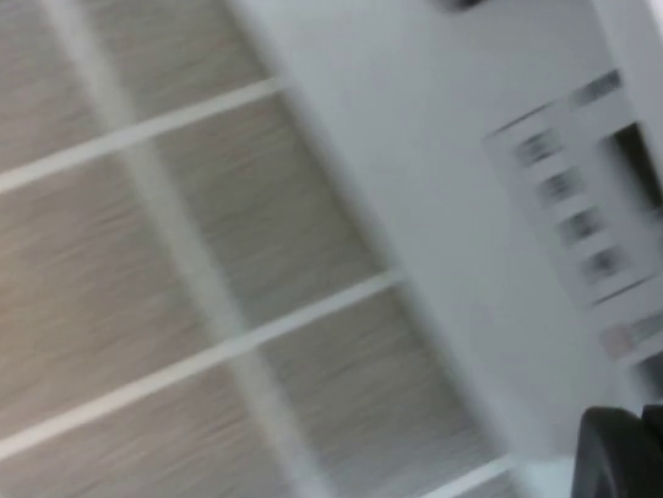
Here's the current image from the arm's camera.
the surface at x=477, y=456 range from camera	5.7 in.
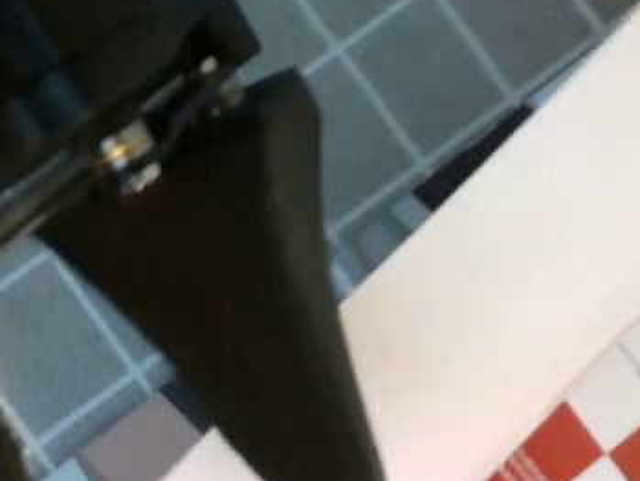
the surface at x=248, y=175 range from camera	5.8 in.
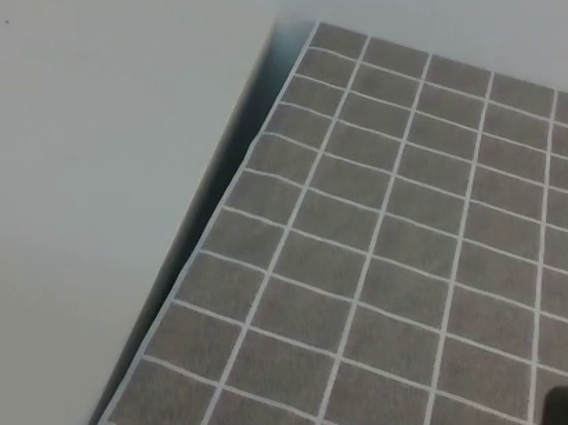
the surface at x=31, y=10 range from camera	23.5 in.
